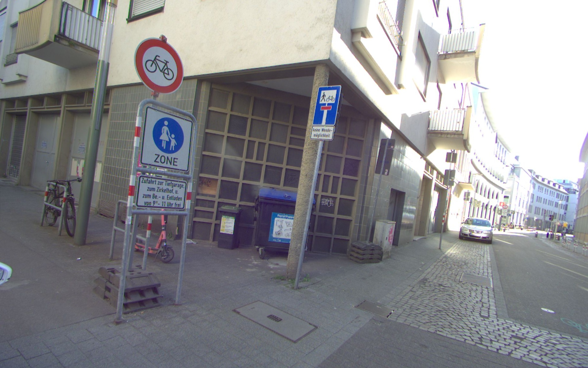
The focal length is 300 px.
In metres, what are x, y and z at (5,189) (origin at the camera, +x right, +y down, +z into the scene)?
(-11.15, -0.10, 11.63)

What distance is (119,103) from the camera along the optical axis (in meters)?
8.69

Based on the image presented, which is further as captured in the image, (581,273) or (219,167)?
(581,273)

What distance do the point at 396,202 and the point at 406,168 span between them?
1.30 metres

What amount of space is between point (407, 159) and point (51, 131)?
14.1 m

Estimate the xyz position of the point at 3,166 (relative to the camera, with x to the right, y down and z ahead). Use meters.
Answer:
(-14.48, -1.23, 15.01)

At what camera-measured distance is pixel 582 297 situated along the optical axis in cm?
683

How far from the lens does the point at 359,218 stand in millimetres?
7863

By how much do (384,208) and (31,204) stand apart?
423 inches

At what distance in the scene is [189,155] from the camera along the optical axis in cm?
350

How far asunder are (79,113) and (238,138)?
301 inches

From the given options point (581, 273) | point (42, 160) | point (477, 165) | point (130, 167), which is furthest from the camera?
point (477, 165)

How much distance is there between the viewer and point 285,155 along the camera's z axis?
744 cm

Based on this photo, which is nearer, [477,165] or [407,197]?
[407,197]

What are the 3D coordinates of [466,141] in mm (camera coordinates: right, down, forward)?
(6758, -1912, 11959)

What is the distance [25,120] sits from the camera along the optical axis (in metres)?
14.4

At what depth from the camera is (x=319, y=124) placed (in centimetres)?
489

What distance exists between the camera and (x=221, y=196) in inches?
284

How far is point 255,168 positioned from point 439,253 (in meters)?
7.92

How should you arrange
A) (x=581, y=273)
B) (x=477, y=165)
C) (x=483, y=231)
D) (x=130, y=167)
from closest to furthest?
1. (x=130, y=167)
2. (x=581, y=273)
3. (x=483, y=231)
4. (x=477, y=165)

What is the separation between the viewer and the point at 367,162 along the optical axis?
7.87m

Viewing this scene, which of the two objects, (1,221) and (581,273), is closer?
(1,221)

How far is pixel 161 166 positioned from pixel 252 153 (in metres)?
4.18
